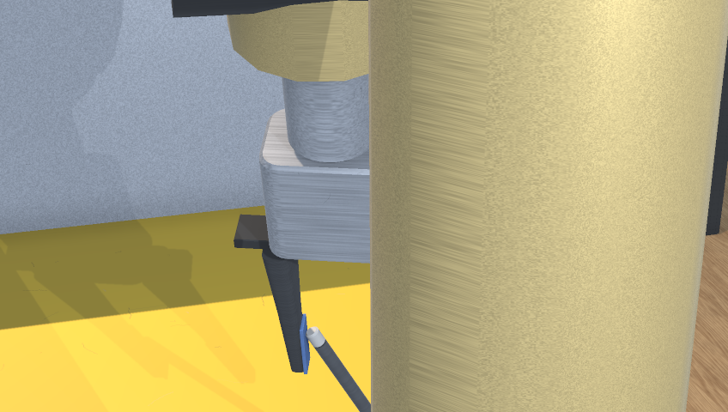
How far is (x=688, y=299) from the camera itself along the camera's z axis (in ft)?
0.936

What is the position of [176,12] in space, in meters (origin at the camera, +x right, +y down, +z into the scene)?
(-0.069, -0.071, 0.459)

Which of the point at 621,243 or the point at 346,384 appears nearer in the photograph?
the point at 621,243

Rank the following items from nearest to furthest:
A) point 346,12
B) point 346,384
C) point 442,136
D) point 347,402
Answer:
1. point 442,136
2. point 346,12
3. point 346,384
4. point 347,402

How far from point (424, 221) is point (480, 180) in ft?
0.062

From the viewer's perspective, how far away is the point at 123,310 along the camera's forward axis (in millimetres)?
1057

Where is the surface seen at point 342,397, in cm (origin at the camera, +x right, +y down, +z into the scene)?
(-1.6, 14.3, 93.1)

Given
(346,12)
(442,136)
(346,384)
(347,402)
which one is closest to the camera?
(442,136)

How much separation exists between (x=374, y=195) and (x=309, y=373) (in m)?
0.689

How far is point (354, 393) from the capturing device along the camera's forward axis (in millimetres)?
677

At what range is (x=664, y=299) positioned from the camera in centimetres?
27.7

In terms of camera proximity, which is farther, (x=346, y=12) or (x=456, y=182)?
(x=346, y=12)

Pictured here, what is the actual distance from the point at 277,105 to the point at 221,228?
132mm

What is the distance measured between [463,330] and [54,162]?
0.962m

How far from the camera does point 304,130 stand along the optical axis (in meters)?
0.533

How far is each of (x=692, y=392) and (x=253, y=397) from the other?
1.628m

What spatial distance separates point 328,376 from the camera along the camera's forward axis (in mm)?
958

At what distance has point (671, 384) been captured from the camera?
29.1 centimetres

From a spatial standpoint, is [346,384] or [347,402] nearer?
[346,384]

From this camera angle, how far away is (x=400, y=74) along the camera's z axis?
0.265 meters

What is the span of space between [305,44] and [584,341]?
0.766 ft

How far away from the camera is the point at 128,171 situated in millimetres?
1204

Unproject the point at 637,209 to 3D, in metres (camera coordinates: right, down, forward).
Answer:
(0.057, 0.001, 0.261)
